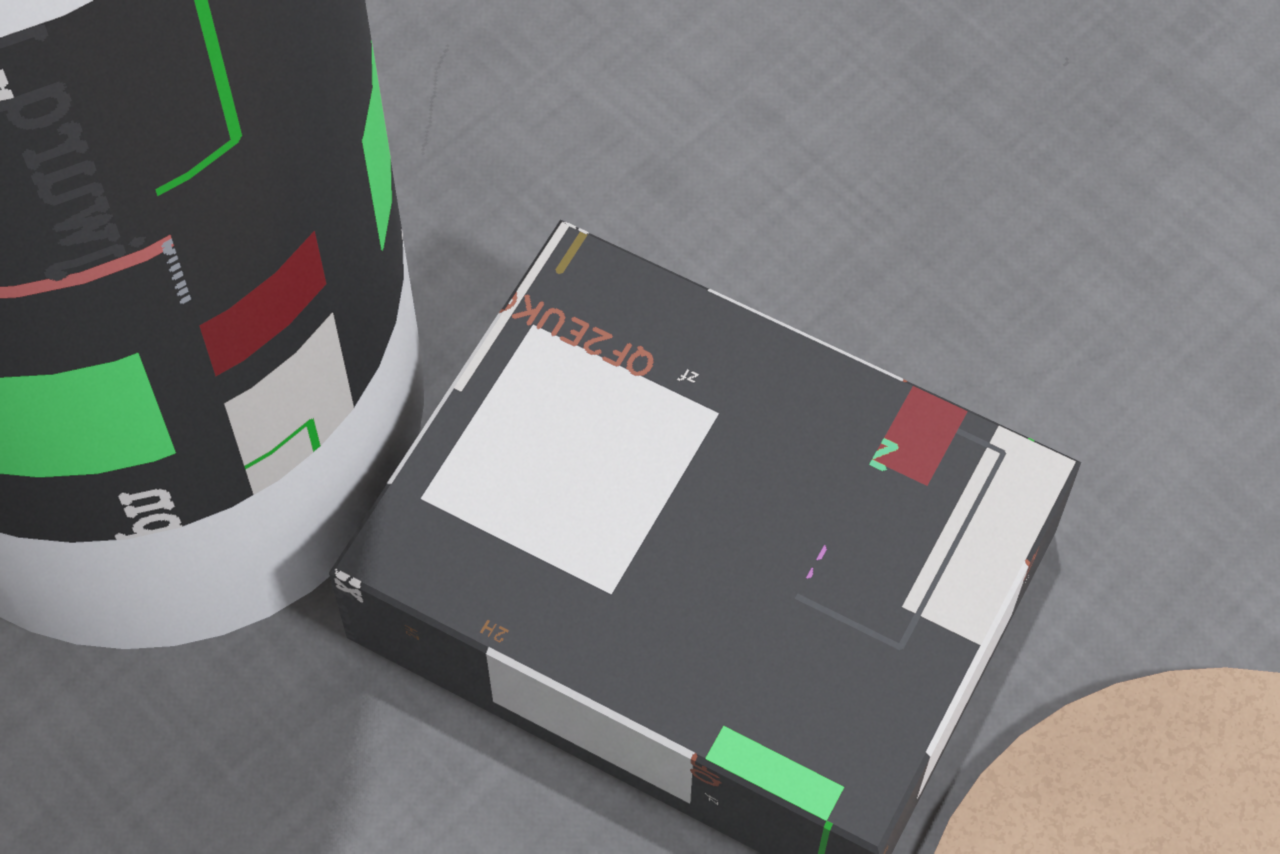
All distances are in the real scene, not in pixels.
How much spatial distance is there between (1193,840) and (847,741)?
0.190 ft

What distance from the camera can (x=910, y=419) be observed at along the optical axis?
367 mm

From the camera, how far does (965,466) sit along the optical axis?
36.4cm

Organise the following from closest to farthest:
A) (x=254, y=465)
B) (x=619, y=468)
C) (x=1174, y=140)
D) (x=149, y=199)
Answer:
1. (x=149, y=199)
2. (x=254, y=465)
3. (x=619, y=468)
4. (x=1174, y=140)

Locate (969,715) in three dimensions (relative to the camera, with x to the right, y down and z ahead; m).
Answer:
(0.051, 0.044, 0.374)

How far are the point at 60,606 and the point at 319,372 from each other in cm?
6.3

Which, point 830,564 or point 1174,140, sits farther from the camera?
point 1174,140

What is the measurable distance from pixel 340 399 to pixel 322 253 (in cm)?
3.6

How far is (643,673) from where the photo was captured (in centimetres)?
34.9

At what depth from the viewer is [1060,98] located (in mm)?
426

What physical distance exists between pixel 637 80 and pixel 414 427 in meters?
0.08

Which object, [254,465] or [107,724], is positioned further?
[107,724]

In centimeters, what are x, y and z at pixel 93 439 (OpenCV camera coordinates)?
(-7.1, 0.2, 31.7)

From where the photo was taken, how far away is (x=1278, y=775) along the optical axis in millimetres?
366

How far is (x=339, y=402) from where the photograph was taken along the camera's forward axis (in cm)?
34.7

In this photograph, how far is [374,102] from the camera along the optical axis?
32.2cm

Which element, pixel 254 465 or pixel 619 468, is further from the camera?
pixel 619 468

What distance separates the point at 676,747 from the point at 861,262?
10.4 centimetres

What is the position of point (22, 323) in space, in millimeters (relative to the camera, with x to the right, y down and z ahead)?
(-73, -12, 289)

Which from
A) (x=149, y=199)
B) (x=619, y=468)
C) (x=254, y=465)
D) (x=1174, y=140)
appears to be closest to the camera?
(x=149, y=199)

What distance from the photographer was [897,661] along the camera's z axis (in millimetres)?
350

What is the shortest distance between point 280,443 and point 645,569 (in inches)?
2.22

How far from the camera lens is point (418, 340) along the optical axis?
39.3 centimetres
